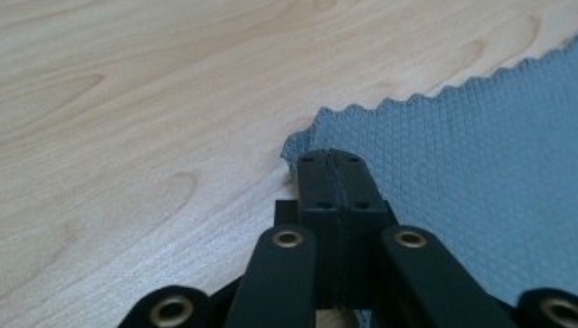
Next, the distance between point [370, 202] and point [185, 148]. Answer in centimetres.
8.0
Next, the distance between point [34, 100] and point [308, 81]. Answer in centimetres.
11.2
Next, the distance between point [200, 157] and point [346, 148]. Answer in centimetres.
5.5
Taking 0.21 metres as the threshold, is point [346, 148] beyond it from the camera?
no
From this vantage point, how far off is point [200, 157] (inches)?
5.2
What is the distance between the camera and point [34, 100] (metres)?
0.147
